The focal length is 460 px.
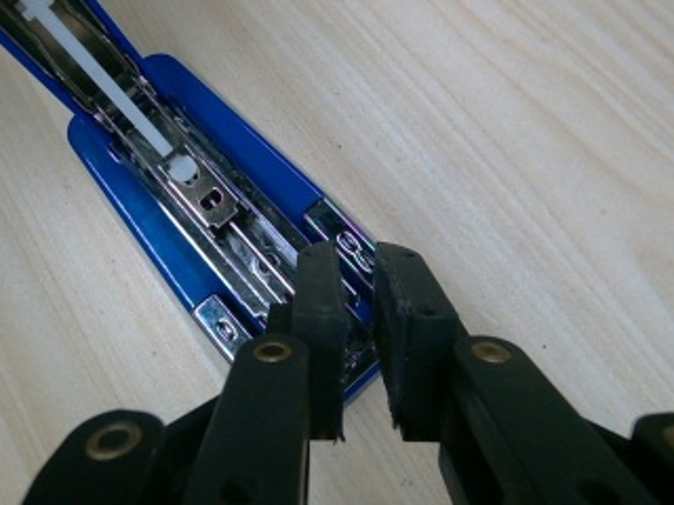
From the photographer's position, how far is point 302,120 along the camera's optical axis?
0.16 metres

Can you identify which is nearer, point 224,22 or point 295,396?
point 295,396

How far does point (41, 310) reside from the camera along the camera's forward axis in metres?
0.15

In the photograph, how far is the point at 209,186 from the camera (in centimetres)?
13.7

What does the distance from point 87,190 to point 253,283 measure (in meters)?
0.07

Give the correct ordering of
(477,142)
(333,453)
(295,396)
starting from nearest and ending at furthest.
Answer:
(295,396), (333,453), (477,142)

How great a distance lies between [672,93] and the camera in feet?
0.52

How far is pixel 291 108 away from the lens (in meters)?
0.16

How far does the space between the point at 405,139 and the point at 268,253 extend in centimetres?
6.3

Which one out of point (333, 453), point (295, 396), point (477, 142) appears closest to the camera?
point (295, 396)

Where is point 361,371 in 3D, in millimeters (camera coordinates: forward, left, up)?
(129, -7, -33)

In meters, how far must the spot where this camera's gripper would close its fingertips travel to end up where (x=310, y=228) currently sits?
0.03

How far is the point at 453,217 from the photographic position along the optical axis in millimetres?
152

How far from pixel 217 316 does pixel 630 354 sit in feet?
0.41

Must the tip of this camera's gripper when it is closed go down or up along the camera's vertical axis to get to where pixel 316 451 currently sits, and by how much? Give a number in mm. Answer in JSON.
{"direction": "down", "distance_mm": 53}

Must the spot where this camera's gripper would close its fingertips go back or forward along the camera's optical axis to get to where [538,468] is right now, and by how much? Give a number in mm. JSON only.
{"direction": "back", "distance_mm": 65}

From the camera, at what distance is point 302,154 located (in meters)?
0.16

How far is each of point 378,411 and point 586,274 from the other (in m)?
0.08

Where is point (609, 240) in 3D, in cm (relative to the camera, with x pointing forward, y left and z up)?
(14.9, -8.6, 0.4)

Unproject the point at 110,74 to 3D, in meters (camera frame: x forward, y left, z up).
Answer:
(0.132, 0.067, 0.053)

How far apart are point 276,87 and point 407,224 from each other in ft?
0.23

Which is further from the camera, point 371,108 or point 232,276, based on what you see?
point 371,108

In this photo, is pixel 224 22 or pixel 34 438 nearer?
pixel 34 438

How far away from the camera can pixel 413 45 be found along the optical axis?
167mm

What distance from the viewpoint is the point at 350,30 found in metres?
0.17

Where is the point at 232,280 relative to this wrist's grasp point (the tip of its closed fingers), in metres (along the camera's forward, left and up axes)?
(0.025, 0.035, -0.002)
